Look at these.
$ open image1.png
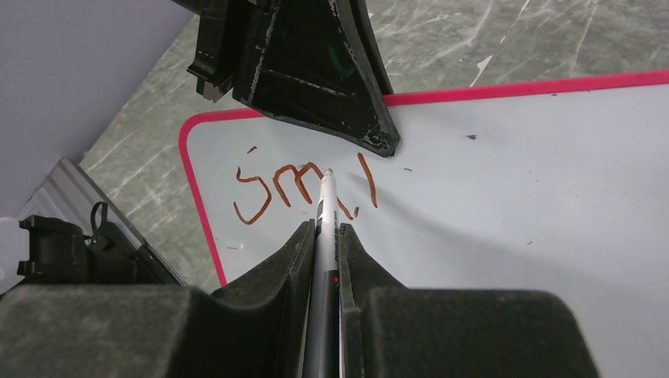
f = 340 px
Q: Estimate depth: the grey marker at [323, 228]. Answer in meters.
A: about 0.14 m
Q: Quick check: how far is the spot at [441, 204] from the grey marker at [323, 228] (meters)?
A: about 0.08 m
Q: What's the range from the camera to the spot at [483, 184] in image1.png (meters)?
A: about 0.18 m
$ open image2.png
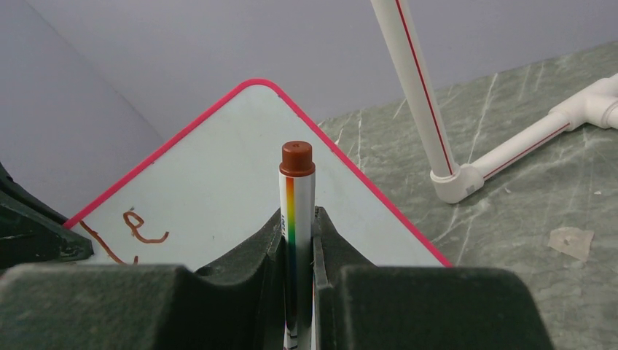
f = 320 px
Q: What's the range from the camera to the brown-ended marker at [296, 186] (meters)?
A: about 0.09 m
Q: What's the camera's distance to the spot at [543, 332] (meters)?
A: about 0.03 m
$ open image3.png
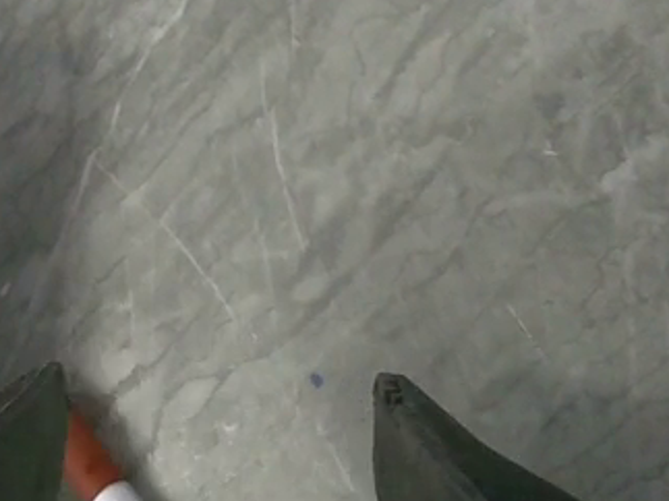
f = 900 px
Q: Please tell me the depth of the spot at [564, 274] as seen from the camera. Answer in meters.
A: about 0.17 m
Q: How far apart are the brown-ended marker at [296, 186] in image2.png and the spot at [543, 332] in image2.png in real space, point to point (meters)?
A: about 0.07 m
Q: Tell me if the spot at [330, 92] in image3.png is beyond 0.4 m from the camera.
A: no
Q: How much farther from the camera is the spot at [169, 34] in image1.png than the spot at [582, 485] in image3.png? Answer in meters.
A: 0.47 m
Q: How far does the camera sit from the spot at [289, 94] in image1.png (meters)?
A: about 0.17 m
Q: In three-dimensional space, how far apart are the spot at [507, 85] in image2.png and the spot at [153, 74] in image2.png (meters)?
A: about 0.72 m
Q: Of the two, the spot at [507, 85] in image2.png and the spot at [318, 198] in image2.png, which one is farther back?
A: the spot at [507, 85] in image2.png
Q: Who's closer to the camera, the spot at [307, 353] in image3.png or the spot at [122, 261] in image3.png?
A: the spot at [307, 353] in image3.png
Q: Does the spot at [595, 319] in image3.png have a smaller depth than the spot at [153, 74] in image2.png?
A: yes
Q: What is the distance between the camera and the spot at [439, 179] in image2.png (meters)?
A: about 0.35 m
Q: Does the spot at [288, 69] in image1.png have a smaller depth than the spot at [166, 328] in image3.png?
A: yes
